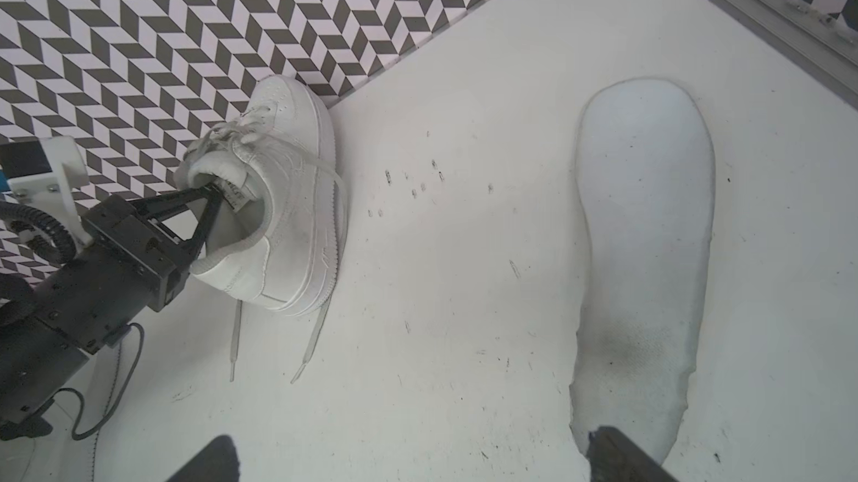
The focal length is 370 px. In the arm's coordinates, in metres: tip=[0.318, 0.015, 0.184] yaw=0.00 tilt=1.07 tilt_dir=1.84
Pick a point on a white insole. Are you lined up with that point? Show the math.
White insole: pixel (647, 248)
Where the gripper would land if it went straight down: (515, 467)
Gap right in the image ≈ 0.105 m
Gap up in the image ≈ 0.118 m
Image right, in the arm's axes = (cos(yaw), sin(yaw)) = (cos(0.00), sin(0.00)) = (1.000, 0.000)
Image up, in the arm's axes = (-sin(yaw), cos(yaw)) = (0.000, 1.000)
Move = gap right · image right + gap up · image up = 0.105 · (1.000, 0.000) + 0.118 · (0.000, 1.000) = (0.105, 0.118) m
Goal = tip + move = (0.318, 0.015) + (0.105, 0.118) = (0.423, 0.133) m
Length of the move = √(0.105² + 0.118²) = 0.158 m
Lined up (within 0.02 m)? 0.158 ≥ 0.02, so no
